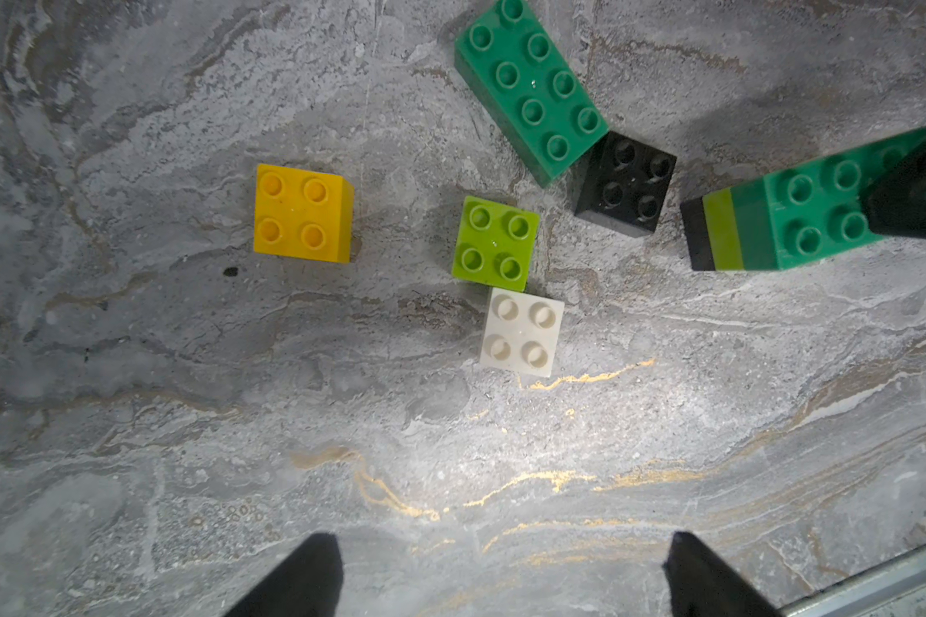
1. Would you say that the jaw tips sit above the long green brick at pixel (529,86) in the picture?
no
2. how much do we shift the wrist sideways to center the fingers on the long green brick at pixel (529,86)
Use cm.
right 1.0
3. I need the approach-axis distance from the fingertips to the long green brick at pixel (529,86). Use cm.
12.2
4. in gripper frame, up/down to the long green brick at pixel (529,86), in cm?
up 10.0
